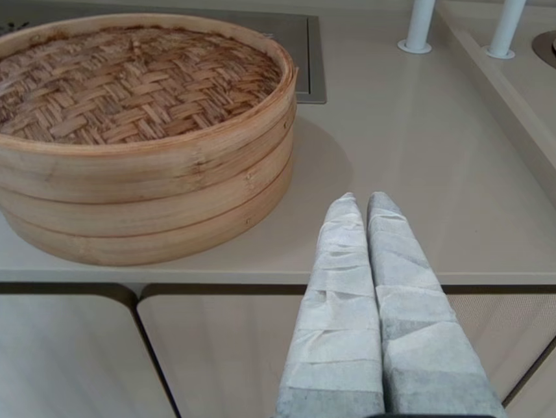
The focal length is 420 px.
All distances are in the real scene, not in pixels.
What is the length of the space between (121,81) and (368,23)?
0.514 meters

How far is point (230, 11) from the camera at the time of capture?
0.802m

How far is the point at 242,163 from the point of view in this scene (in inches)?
12.37

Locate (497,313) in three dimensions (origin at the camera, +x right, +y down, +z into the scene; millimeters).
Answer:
(193, 92, 344)

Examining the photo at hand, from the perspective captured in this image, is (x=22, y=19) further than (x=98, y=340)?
Yes

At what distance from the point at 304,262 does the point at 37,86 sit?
254mm

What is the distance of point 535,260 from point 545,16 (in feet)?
2.430

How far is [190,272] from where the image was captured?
0.325 m

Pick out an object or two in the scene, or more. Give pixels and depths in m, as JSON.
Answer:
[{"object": "lid", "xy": [116, 82], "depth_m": 0.355}]

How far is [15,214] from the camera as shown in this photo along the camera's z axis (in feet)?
1.051

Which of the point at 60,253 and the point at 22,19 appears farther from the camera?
the point at 22,19

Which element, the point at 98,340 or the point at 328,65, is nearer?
the point at 98,340

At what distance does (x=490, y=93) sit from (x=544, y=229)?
0.749 ft

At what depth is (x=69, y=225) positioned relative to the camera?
0.999 ft

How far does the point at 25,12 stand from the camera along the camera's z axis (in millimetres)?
763

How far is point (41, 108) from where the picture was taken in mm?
331

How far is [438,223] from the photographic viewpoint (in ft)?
1.181

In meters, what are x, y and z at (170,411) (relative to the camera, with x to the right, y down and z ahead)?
(-0.114, 0.217, 0.456)
